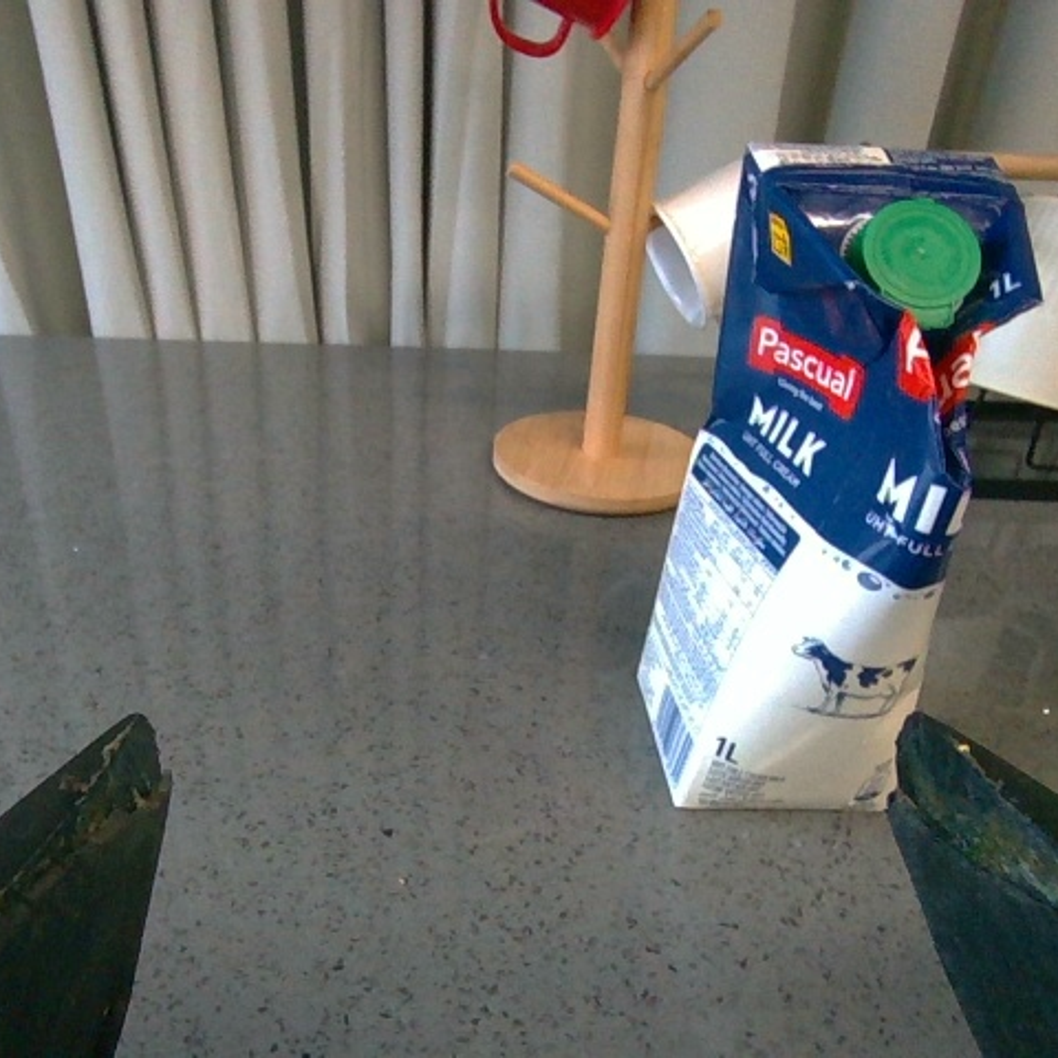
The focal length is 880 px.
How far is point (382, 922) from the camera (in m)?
0.253
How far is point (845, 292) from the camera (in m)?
0.217
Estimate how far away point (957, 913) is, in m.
0.088
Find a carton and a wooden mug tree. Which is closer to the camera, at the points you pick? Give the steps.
Carton: pixel (823, 505), depth ≈ 24.0 cm
Wooden mug tree: pixel (598, 461), depth ≈ 51.3 cm
Comparison: 24.0 < 51.3
Closer: carton
